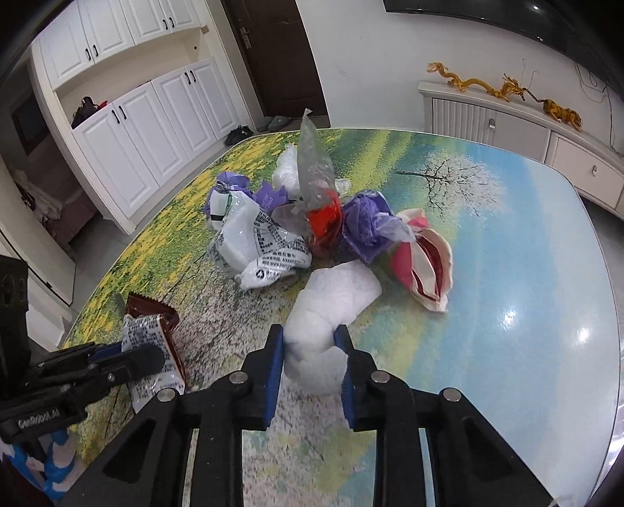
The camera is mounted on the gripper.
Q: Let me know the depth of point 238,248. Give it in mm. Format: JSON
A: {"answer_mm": 140}
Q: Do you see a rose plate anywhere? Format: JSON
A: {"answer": false}
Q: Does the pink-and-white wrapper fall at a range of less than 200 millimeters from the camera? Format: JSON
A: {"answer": true}
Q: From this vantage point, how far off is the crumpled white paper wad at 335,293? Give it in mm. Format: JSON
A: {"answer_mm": 120}
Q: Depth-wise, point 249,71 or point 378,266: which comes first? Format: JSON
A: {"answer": "point 378,266"}
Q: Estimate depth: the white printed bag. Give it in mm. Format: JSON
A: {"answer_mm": 147}
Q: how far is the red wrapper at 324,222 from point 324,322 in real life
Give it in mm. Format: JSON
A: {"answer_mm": 52}
